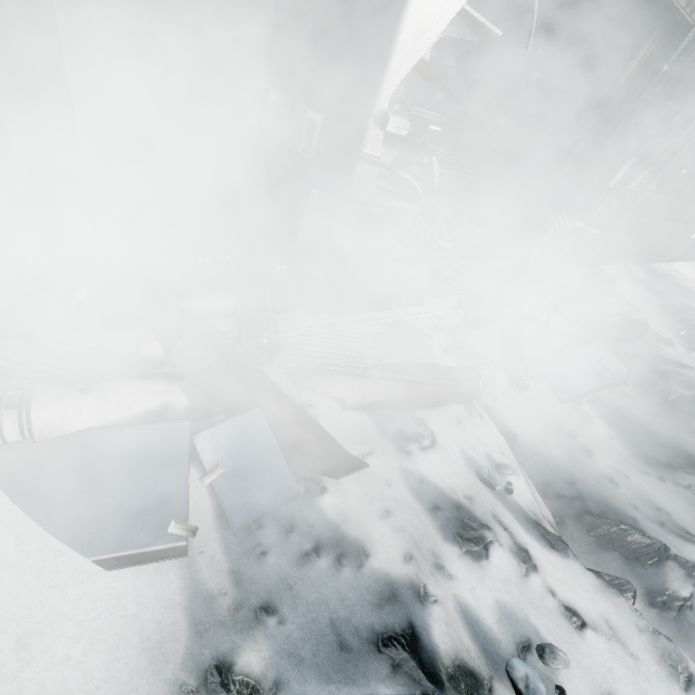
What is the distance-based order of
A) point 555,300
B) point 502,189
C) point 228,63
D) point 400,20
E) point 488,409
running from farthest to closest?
point 502,189 → point 555,300 → point 488,409 → point 228,63 → point 400,20

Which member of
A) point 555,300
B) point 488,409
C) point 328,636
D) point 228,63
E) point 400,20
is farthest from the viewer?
point 555,300

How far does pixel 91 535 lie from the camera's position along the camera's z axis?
1.59m

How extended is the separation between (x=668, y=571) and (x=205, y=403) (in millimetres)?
3384

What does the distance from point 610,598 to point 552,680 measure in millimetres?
634

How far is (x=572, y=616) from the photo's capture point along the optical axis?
1747 millimetres

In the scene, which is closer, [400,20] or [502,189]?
[400,20]

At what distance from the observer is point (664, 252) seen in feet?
26.9

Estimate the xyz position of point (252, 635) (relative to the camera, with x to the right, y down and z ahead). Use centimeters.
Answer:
(-40, 122, 147)

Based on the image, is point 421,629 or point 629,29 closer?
point 421,629

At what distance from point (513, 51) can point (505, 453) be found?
41.5 feet

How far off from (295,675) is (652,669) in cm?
172

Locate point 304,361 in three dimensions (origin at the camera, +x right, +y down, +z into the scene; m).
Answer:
(-0.32, 0.10, 2.58)

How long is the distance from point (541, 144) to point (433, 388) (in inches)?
754

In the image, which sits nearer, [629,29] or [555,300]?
[555,300]

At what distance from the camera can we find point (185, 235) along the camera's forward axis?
8.89 feet

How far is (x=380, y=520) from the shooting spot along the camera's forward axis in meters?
1.93

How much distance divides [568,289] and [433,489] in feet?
13.0

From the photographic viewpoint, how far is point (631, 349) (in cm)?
455

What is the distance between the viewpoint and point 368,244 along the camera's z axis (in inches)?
146

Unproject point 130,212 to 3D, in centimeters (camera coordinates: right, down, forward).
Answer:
(-152, -95, 244)

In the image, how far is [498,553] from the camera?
1.87 m

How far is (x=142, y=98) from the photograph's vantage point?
79.4 inches
